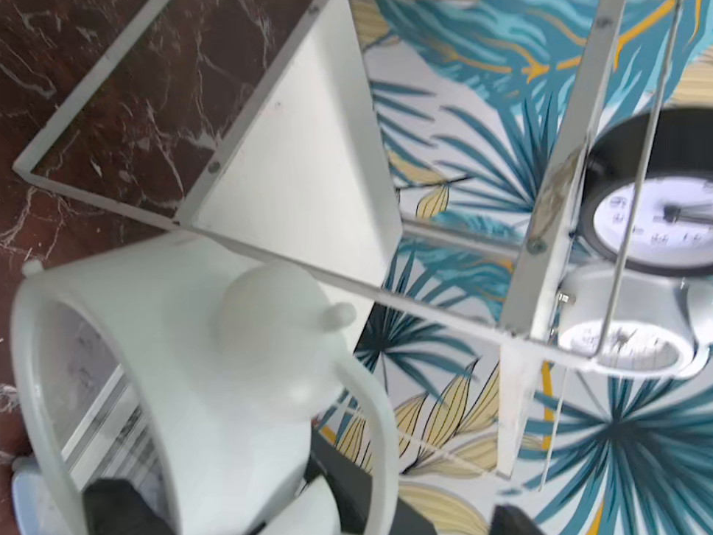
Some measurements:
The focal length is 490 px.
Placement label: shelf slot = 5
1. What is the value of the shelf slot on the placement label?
5
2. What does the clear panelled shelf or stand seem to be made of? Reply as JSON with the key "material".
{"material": "clear plastic or glass"}
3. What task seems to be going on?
Handling a white mug-like container
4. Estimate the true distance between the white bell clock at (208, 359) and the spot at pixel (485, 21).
About 66.8 cm
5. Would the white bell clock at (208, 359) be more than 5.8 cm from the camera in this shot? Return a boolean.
True
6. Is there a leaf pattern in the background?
Yes, there is.
